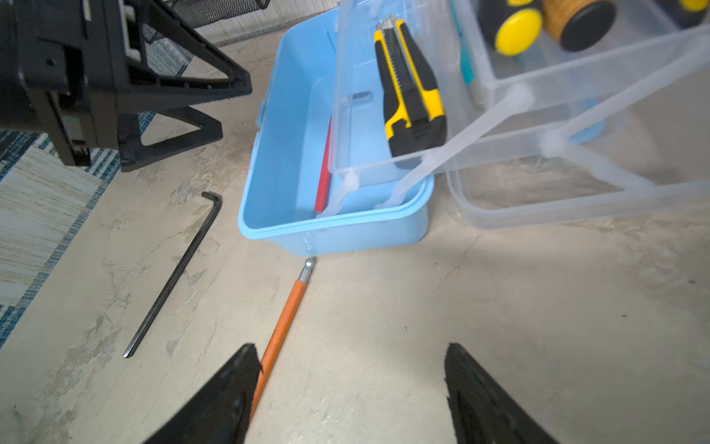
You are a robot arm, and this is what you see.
Q: In this picture, how far from the camera is the orange hex key near x=284, y=319? [metres]
A: About 0.228 m.
Q: need distance point x=493, y=282 to point x=382, y=275
[metres]
A: About 0.086 m.
Q: How much is the distance from the orange hex key near x=284, y=319 to point x=543, y=49? [metres]
A: About 0.246 m.
